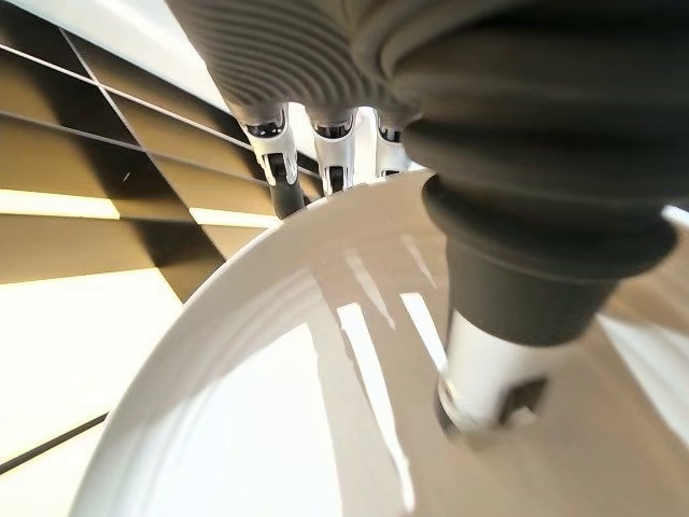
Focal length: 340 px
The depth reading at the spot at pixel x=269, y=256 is 14 centimeters.
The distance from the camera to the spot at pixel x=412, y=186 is 13 centimeters.
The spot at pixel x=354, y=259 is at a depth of 15 centimeters.
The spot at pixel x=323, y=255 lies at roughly 15 centimeters from the camera.
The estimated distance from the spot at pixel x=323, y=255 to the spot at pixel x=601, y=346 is 11 centimeters.
